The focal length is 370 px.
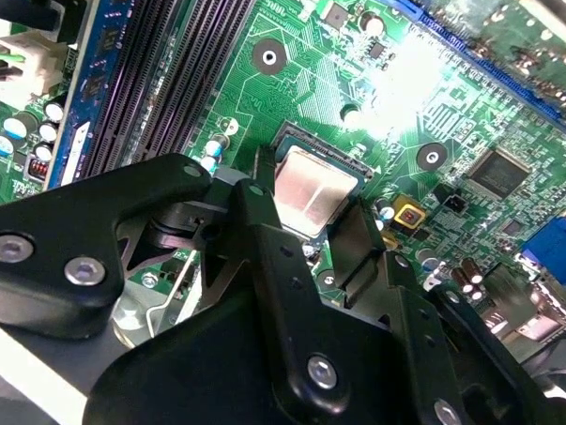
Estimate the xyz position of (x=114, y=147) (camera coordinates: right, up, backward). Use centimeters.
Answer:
(-6.4, 2.5, -14.0)

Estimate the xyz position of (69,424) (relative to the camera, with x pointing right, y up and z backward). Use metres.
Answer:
(-0.034, -0.034, -0.059)

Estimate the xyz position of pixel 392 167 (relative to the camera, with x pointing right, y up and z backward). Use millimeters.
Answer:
(45, 18, -152)

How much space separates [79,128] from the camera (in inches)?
4.68

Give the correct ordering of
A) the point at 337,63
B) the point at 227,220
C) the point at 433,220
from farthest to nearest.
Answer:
1. the point at 433,220
2. the point at 337,63
3. the point at 227,220

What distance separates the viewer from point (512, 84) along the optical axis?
126mm

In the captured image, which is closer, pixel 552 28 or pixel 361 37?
pixel 552 28

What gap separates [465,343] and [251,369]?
0.070m

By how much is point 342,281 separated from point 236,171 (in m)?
0.054

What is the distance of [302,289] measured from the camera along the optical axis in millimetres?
79

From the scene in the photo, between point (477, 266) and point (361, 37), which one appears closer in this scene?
point (361, 37)

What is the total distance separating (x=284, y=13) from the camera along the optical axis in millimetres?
123

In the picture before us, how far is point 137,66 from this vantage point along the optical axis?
12.6cm

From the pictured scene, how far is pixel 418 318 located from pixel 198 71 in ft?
0.349

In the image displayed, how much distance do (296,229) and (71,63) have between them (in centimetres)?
10.4

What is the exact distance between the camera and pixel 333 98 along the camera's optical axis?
138 mm

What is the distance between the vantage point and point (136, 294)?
0.200 meters

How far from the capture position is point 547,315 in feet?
0.503

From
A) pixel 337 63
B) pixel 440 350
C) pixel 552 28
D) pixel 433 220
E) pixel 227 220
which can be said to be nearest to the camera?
pixel 552 28

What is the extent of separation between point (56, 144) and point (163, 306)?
0.109 metres

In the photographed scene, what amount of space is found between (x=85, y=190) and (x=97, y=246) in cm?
1.8

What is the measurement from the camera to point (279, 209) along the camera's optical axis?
6.01 inches
